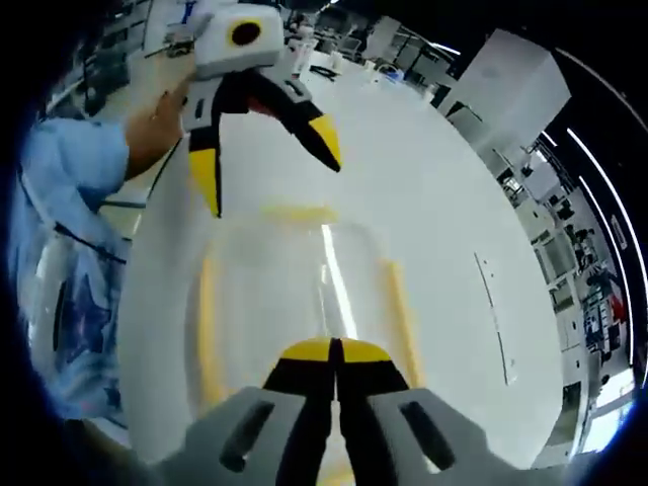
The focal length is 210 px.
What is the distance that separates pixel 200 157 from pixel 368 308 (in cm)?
21.8

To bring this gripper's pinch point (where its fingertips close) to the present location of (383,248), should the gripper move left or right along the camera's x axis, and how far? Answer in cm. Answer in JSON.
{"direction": "right", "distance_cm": 5.4}

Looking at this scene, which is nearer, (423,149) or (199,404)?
(199,404)

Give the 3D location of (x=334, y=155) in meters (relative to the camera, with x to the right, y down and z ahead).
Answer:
(-0.001, -0.073, 0.162)

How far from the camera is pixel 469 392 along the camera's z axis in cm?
21.5

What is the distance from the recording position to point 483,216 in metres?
0.499

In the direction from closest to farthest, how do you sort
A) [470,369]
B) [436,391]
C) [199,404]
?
[199,404] → [436,391] → [470,369]

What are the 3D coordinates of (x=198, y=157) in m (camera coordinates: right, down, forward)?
(-0.094, -0.061, 0.115)

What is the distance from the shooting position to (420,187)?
1.362 feet

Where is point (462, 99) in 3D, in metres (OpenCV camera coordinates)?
(1.791, -2.076, 2.089)

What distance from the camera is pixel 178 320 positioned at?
0.152 meters

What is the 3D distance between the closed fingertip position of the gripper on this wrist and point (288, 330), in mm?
88

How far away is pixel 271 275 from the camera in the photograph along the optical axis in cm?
21.2

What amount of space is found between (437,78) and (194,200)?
13.600ft

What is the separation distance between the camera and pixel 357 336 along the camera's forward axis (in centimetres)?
21.2

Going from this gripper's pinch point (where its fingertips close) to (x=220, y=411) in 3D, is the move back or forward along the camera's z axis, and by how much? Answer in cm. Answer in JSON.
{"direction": "back", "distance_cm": 8.5}

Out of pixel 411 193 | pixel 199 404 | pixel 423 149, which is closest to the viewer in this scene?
pixel 199 404

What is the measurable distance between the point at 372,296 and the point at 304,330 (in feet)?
0.298

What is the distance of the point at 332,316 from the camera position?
0.214 m

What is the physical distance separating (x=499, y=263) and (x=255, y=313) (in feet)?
1.747

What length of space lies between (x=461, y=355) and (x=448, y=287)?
0.112 m

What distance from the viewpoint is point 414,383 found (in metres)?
0.202

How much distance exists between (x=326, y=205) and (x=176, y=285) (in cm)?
21.3

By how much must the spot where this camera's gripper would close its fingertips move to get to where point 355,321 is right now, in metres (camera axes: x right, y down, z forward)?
(0.010, 0.026, 0.092)

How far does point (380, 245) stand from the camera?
0.288 metres

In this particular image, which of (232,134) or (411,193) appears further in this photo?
(411,193)

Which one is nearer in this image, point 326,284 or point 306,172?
point 326,284
